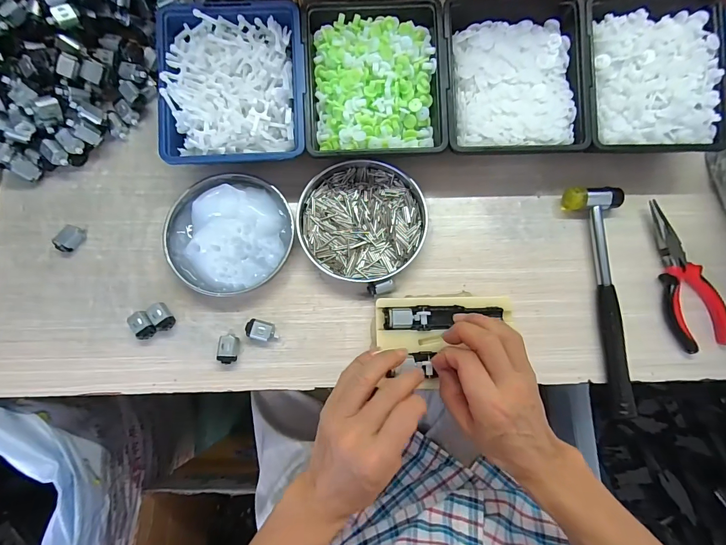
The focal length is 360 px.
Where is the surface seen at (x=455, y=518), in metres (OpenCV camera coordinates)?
(0.094, 0.250, 0.361)

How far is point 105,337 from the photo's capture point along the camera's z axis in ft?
1.231

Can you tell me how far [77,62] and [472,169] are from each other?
18.00 inches

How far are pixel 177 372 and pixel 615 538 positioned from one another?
1.332 feet

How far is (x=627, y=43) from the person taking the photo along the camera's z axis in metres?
0.365

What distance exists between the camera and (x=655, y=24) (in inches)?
14.73

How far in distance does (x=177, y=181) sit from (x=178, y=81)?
104mm

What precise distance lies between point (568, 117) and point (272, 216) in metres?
0.327

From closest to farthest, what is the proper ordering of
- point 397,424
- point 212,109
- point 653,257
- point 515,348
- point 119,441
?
point 397,424 → point 515,348 → point 212,109 → point 653,257 → point 119,441

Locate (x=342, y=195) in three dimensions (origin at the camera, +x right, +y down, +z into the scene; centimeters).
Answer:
(-2.3, -8.6, 39.6)

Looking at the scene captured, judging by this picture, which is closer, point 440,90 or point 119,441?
point 440,90

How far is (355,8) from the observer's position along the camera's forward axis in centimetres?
37.2

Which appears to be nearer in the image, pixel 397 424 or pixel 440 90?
pixel 397 424

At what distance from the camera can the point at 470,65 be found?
375mm

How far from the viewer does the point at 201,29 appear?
1.211 feet

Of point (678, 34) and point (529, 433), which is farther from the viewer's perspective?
point (678, 34)

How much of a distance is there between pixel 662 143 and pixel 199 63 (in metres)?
0.485

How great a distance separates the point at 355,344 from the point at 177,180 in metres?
0.277

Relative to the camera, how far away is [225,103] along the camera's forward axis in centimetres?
35.9

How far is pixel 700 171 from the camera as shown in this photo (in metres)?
0.413

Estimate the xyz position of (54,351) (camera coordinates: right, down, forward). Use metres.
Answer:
(-0.319, 0.082, 0.369)

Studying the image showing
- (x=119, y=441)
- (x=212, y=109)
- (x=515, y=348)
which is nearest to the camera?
(x=515, y=348)

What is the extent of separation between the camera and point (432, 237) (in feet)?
1.309
